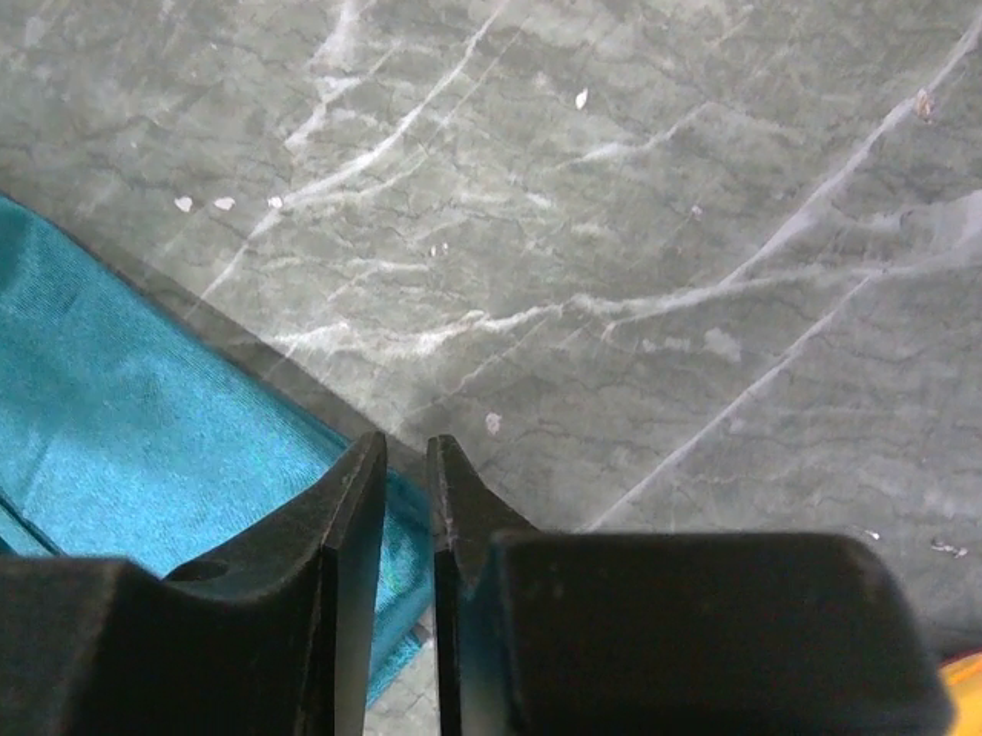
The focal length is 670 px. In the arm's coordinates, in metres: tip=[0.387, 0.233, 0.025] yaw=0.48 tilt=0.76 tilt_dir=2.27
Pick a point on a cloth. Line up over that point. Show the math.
Cloth: pixel (11, 420)
Where the gripper would land: (421, 433)
Gap right in the image ≈ -0.114 m
Gap up in the image ≈ 0.000 m
Image right, in the arm's axes = (cos(yaw), sin(yaw)) = (cos(0.48), sin(0.48)) = (0.887, 0.462)
Image up, in the arm's axes = (-sin(yaw), cos(yaw)) = (-0.462, 0.887)
Move = gap right * image right + gap up * image up = -0.114 * (0.887, 0.462) + 0.000 * (-0.462, 0.887) = (-0.101, -0.053) m
New position = tip + move = (0.387, 0.233) + (-0.101, -0.053) = (0.286, 0.180) m
Distance to move = sqrt((-0.101)^2 + (-0.053)^2) = 0.114 m
Lined up before the move (within 0.02 m)? 0.114 >= 0.02, so no
